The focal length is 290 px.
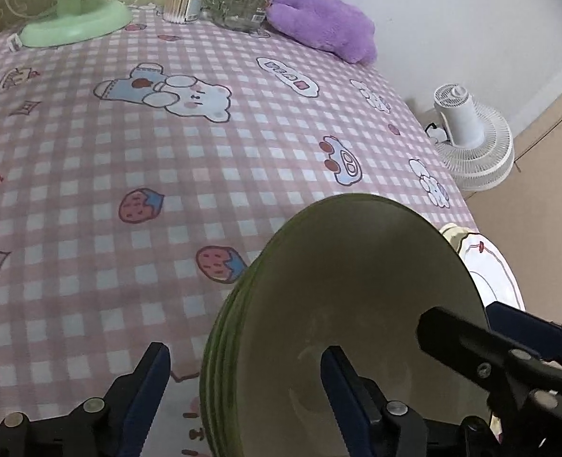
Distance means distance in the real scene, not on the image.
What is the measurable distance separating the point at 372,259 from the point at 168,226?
4.93 inches

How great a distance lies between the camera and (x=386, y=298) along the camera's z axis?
0.129m

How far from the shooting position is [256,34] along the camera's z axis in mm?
402

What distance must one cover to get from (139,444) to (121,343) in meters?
0.083

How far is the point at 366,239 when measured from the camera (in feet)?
0.374

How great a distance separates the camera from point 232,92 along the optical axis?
0.923 ft

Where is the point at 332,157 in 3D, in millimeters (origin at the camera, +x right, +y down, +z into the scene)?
(52, -71, 285)

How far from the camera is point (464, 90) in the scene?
0.543 metres

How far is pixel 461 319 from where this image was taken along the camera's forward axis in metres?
0.088

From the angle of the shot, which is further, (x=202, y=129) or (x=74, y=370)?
(x=202, y=129)

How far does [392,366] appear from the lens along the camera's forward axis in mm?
128

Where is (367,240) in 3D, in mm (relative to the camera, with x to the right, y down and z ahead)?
(35, 4, 114)

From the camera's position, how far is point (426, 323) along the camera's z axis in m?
0.101

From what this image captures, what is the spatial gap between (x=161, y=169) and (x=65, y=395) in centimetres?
16.2

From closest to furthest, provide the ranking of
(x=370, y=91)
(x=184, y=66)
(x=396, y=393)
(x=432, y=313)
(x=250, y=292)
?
(x=250, y=292)
(x=432, y=313)
(x=396, y=393)
(x=184, y=66)
(x=370, y=91)

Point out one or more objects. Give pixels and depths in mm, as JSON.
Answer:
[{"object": "green bowl", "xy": [337, 320], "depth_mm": 127}]

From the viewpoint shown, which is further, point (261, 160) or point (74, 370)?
point (261, 160)

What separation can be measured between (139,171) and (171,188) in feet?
0.091
